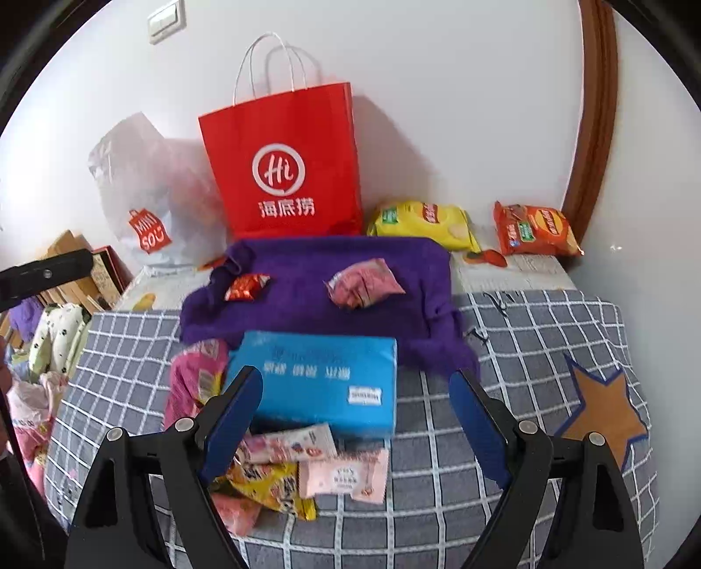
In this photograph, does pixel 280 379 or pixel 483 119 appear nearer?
pixel 280 379

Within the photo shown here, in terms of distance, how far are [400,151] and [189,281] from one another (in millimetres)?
448

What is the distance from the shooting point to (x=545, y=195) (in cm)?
44.1

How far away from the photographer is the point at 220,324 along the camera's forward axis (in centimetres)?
33.9

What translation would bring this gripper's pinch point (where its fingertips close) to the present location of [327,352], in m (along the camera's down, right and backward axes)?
(0.012, -0.027, -0.105)

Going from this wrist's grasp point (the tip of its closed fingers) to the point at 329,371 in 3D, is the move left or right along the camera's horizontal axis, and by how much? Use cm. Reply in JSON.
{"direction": "left", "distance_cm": 2.3}

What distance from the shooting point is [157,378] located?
279mm

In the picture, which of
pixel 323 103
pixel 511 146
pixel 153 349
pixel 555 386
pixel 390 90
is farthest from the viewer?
pixel 511 146

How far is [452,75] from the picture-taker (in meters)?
0.31

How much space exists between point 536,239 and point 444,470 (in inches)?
16.35

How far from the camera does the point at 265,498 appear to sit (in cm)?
16.1

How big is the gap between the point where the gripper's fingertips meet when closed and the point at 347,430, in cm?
10.2

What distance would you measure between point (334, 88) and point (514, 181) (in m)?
0.38

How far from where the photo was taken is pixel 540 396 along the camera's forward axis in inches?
9.14

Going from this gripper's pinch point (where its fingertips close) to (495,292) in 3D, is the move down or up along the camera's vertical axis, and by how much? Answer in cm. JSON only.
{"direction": "up", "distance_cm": 4.5}

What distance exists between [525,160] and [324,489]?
596 millimetres

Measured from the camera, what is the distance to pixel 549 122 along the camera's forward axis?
1.081 ft

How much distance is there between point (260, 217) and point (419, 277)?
10.75 inches

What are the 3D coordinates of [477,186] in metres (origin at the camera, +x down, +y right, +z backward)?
(-0.216, 0.235, -0.454)

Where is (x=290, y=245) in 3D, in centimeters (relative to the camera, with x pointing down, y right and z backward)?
(-8.7, -10.9, -43.4)

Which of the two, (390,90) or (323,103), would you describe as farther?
(390,90)

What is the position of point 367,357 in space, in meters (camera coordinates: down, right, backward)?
(0.051, 0.010, -0.230)

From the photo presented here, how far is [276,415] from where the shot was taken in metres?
0.20

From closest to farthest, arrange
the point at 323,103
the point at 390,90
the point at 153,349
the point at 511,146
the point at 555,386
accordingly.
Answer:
the point at 555,386, the point at 323,103, the point at 153,349, the point at 390,90, the point at 511,146

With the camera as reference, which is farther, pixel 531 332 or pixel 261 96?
pixel 261 96

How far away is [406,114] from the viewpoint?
37.2 cm

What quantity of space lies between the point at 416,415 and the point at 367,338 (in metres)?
0.09
